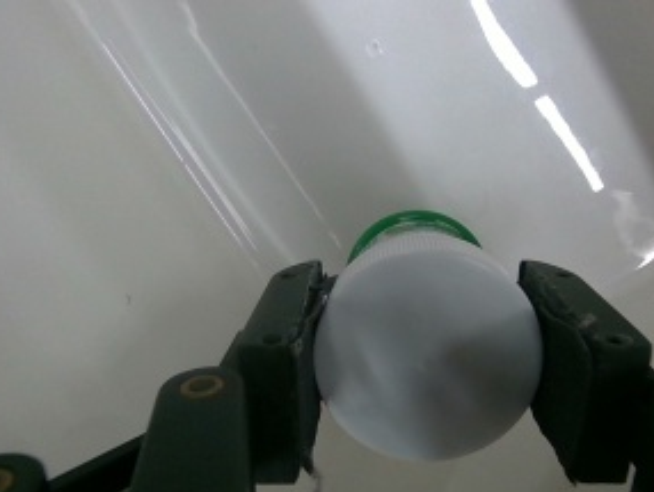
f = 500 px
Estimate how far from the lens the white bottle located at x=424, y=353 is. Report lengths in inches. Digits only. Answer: 3.3
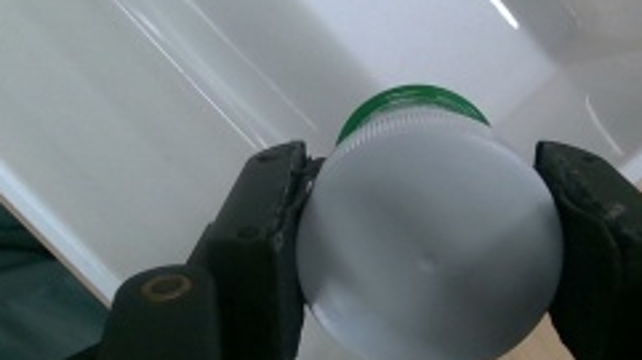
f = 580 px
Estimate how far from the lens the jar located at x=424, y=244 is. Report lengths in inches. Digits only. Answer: 3.3
